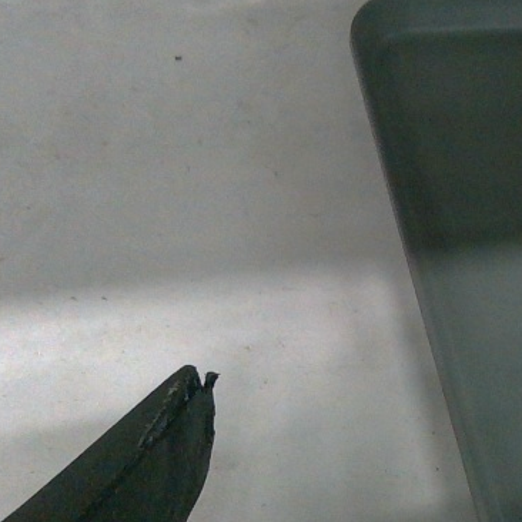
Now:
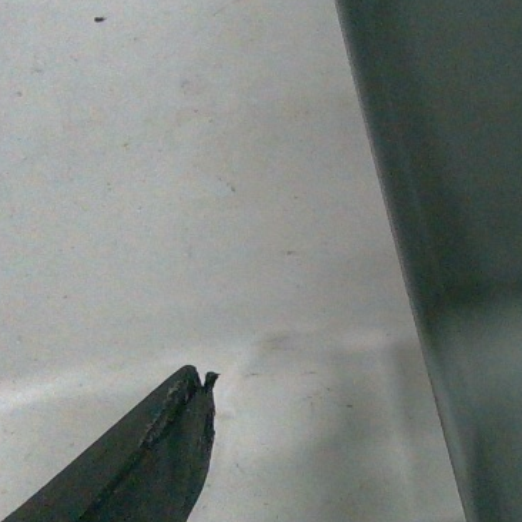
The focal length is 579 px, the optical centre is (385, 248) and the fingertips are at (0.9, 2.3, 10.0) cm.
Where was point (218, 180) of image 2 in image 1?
[265, 167]
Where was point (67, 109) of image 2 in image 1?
[155, 116]
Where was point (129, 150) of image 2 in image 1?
[201, 145]
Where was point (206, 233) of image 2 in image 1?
[255, 200]
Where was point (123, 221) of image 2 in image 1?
[197, 191]
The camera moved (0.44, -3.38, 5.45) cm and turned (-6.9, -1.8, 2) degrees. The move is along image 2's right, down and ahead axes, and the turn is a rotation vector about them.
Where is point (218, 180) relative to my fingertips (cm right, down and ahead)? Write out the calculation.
In image 1: (265, 167)
Lens distortion: small
Corrected for the turn = (265, 167) rotated by (6.9, 1.8, -2) degrees = (277, 99)
Parallax in y = 99 - 180 = -81 px
Pixels from centre = 99 - 248 = -149 px
Depth = (focal length * move down - pixels from centre * move ahead) / parallax = (579 * (-3.38) - (-149) * 5.45) / (-81) = (-1957.02 - (-812.05)) / (-81) = -1144.97 / (-81) = 14.1 cm
Right of the camera = (x - centre x) * depth / focal length = (218 - 385) * 14.1 / 579 = -4.1 cm
Down from the camera = (y - centre y) * depth / focal length = (180 - 248) * 14.1 / 579 = -1.7 cm
Offset = (right, down, depth) - fingertips = (-4.1, -1.7, 14.1) - (0.9, 2.3, 10.0) = (-5.0, -4.0, 4.1) cm
Between the fingers? no
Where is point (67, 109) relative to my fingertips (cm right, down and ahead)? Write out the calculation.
In image 1: (155, 116)
Lens distortion: small
Corrected for the turn = (155, 116) rotated by (6.9, 1.8, -2) degrees = (163, 50)
Parallax in x = 163 - 67 = 96 px
Pixels from centre = 163 - 385 = -222 px
Depth = (focal length * move right - pixels from centre * move ahead) / parallax = (579 * 0.44 - (-222) * 5.45) / 96 = (254.76 - (-1209.9)) / 96 = 1464.66 / 96 = 15.3 cm
Right of the camera = (x - centre x) * depth / focal length = (67 - 385) * 15.3 / 579 = -8.4 cm
Down from the camera = (y - centre y) * depth / focal length = (109 - 248) * 15.3 / 579 = -3.7 cm
Offset = (right, down, depth) - fingertips = (-8.4, -3.7, 15.3) - (0.9, 2.3, 10.0) = (-9.3, -6.0, 5.3) cm
Between the fingers? no
